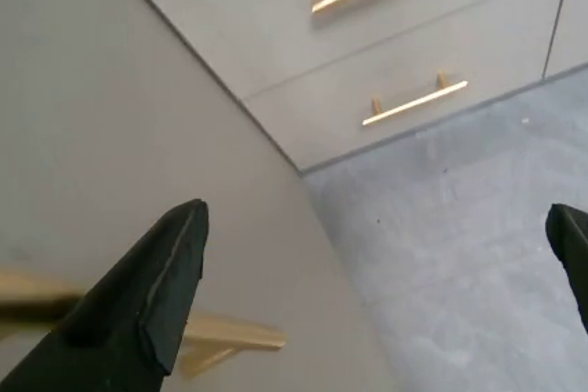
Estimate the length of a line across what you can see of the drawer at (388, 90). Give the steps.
True size ~ 36.5 cm
Endpoints: (274, 138), (552, 22)
Size in pixels = sqrt((552 - 274)**2 + (138 - 22)**2) = 301 px
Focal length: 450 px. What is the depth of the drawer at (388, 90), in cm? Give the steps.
Distance = focal length * true size / size in pixels = 450 * 36.5 / 301 = 54.6 cm
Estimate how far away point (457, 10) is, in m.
0.473
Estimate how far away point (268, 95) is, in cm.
52.0
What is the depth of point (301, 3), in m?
0.421
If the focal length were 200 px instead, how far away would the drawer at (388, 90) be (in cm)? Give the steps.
Distance = focal length * true size / size in pixels = 200 * 36.5 / 301 = 24.3 cm
